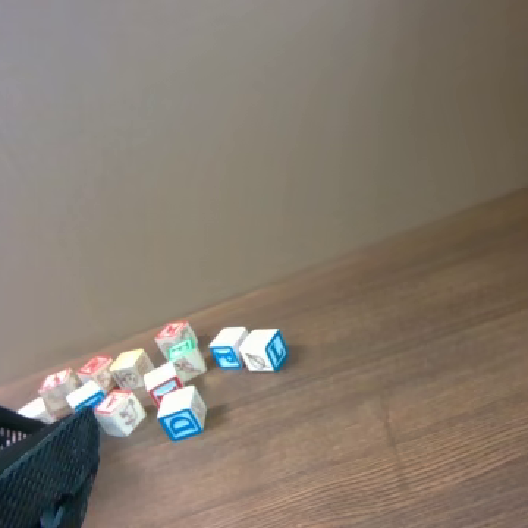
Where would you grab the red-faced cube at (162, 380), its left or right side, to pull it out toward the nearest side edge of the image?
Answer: Left.
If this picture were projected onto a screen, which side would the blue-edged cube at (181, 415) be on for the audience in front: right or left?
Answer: Left.
